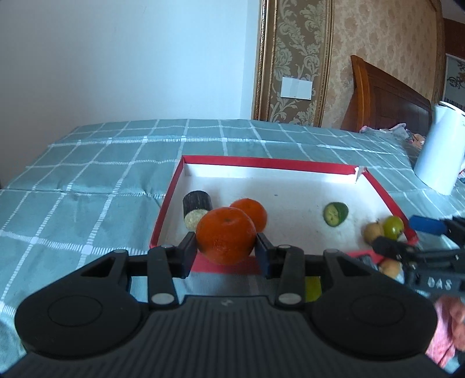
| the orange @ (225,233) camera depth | 13 cm |
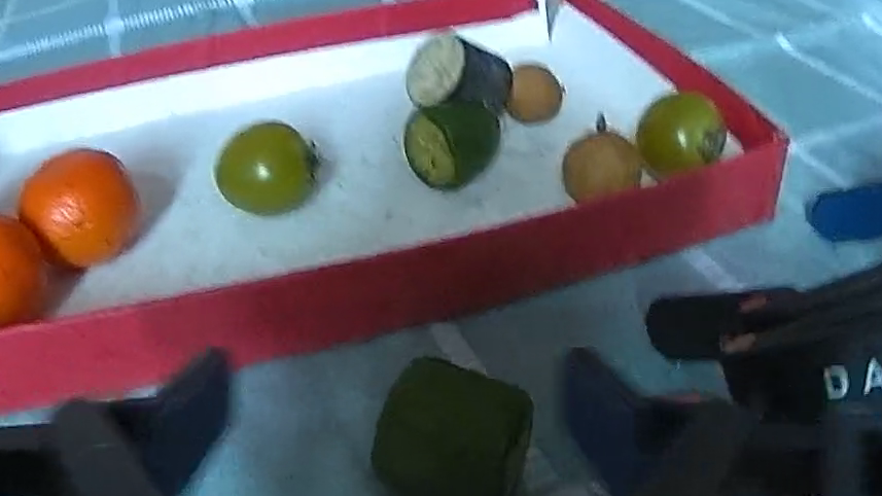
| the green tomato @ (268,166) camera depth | 26 cm |
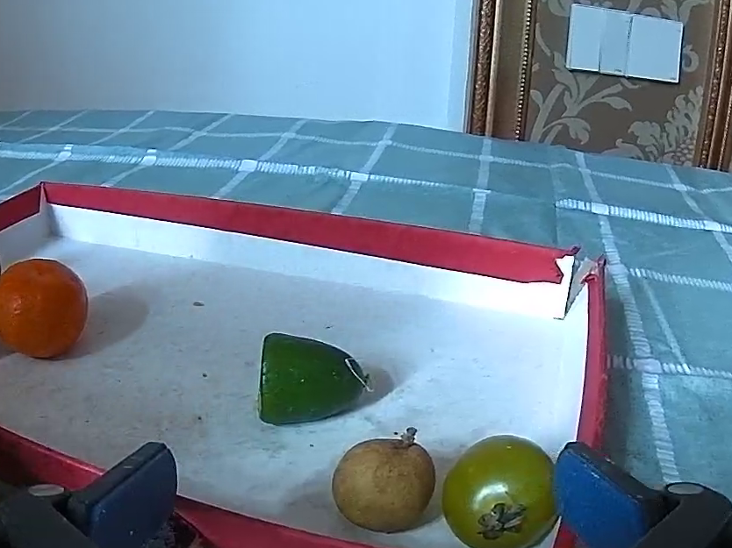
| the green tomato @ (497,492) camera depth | 17 cm |
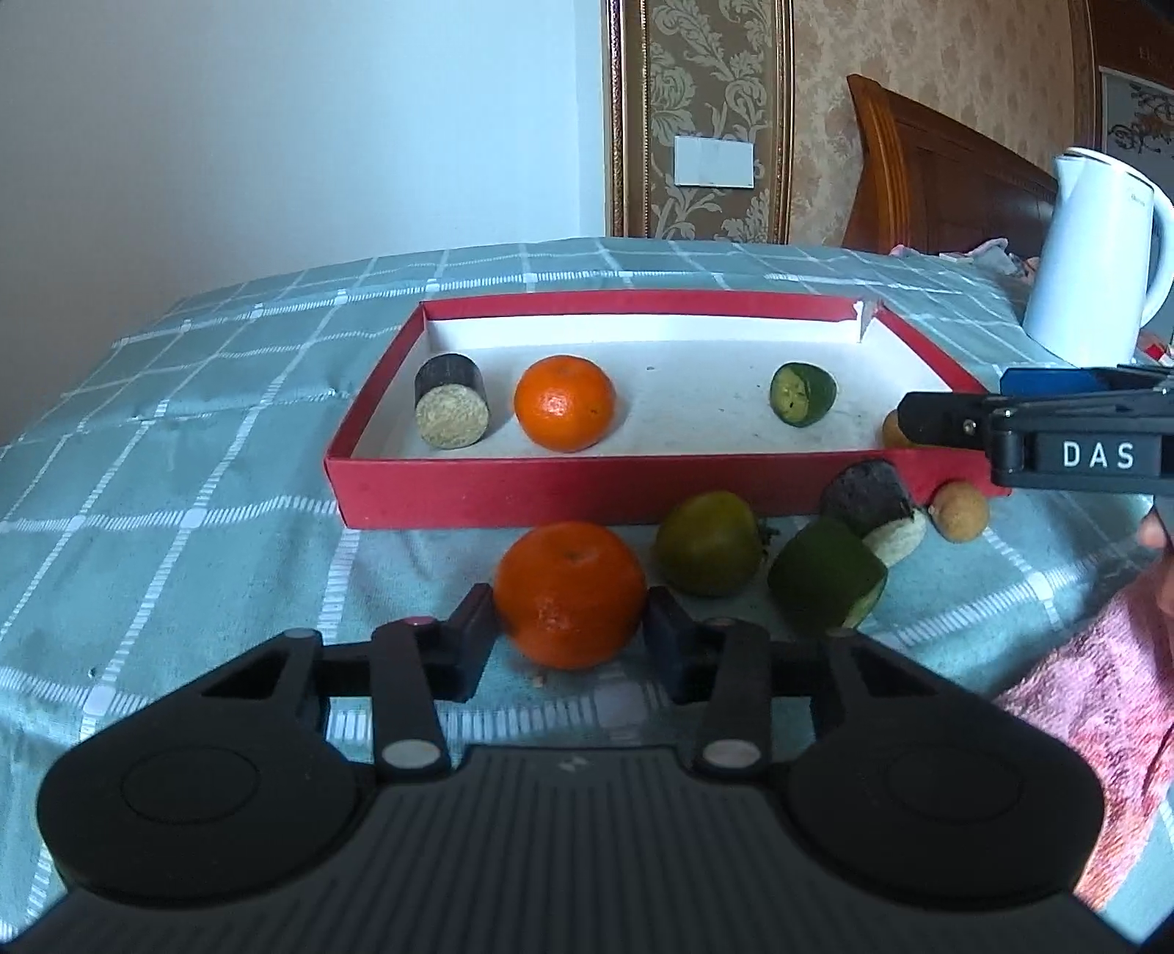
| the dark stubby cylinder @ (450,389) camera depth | 23 cm |
